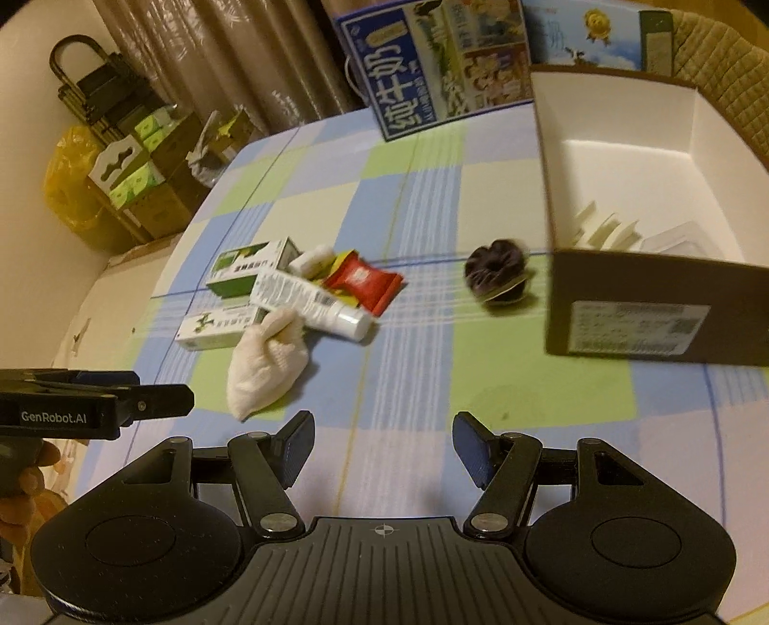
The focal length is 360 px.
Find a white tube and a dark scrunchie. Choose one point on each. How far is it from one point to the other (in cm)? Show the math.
White tube: pixel (313, 303), depth ≈ 33.9 cm
Dark scrunchie: pixel (497, 276), depth ≈ 28.1 cm
Difference in the image plane ≈ 16.0 cm
Depth difference = 33.9 − 28.1 = 5.8 cm
Total distance = √(difference in the image plane² + depth difference²) = √(16.0² + 5.8²) = 17.0 cm
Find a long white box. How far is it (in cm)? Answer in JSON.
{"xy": [218, 326], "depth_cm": 37.4}
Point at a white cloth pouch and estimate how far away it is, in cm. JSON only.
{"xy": [266, 367], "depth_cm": 29.3}
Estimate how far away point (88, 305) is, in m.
1.286
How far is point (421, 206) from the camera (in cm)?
41.4
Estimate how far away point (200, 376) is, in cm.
37.6
